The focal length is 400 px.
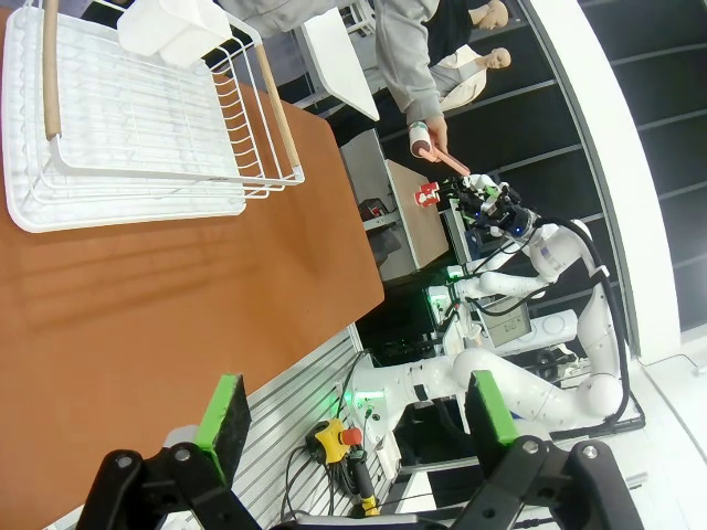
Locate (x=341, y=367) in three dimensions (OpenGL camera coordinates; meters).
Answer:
(-0.030, -0.251, -1.025)

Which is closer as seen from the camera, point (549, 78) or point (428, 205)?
point (428, 205)

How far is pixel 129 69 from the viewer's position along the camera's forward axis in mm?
482

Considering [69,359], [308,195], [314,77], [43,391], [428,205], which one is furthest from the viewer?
[428,205]

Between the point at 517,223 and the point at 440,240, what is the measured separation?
163.9 centimetres

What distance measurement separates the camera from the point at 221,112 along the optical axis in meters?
0.682

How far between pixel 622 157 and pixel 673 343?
1.977 meters

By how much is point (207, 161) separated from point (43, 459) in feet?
1.645

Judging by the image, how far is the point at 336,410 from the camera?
930 millimetres

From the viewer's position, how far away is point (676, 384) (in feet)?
8.224

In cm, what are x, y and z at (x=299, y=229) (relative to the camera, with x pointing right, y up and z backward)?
(-11.3, 8.9, -84.5)

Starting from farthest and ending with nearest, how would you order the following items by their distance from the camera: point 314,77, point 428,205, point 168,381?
point 428,205, point 314,77, point 168,381

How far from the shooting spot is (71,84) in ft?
1.245

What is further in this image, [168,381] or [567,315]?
[567,315]

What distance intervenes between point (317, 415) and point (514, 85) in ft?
12.386

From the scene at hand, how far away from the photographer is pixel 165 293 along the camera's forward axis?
0.468m

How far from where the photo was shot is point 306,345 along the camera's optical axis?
0.743m

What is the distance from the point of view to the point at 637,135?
2986 millimetres

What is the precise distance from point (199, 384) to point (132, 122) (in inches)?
14.66

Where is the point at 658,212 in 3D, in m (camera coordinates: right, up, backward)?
(2.959, 0.565, -3.050)

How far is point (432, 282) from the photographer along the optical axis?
2.290 meters

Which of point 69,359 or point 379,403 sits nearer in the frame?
point 69,359

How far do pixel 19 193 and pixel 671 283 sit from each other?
447.8cm
